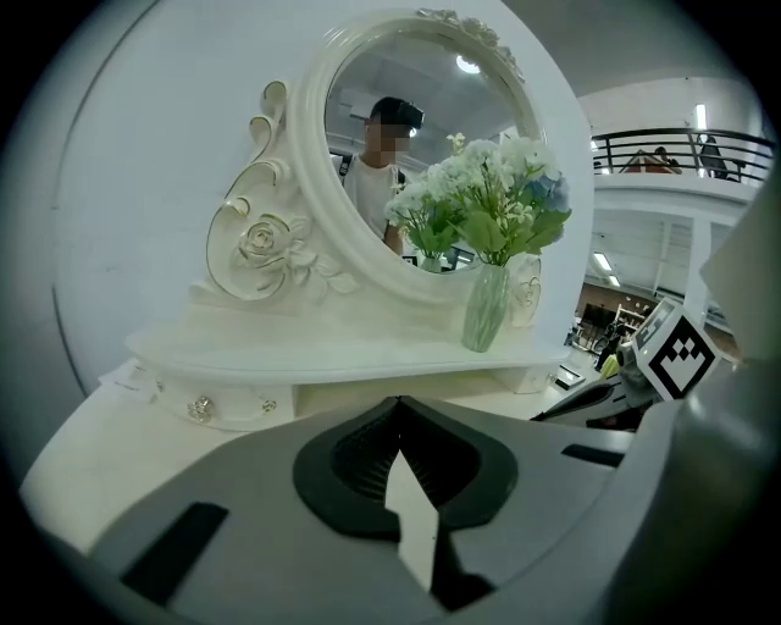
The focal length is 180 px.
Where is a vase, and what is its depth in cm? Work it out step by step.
Position in the image: (486, 307)
Edge pixels: (467, 302), (505, 314)
Span in the image = sqrt((505 - 467)**2 + (314 - 302)**2) = 40 px
Physical span ~ 5.5 cm
Distance = focal length * physical span / span in the image = 180 * 5.5 / 40 = 24.8 cm
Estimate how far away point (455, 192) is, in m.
0.177
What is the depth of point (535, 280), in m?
0.388
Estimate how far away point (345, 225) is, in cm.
21.8
